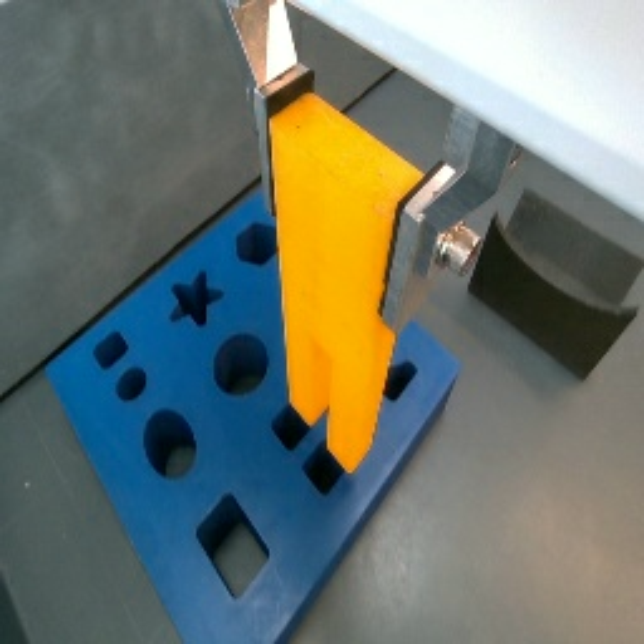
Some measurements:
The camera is 30.0 cm above the table.
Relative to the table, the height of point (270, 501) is 4.9 cm.
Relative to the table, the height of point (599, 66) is 26.9 cm.
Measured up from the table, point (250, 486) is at 4.9 cm.
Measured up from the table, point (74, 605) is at 0.0 cm.
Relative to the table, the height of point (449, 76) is 26.2 cm.
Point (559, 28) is 27.0 cm above the table.
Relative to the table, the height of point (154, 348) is 4.9 cm.
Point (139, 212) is 3.7 cm above the table.
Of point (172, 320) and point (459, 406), point (459, 406) is lower.
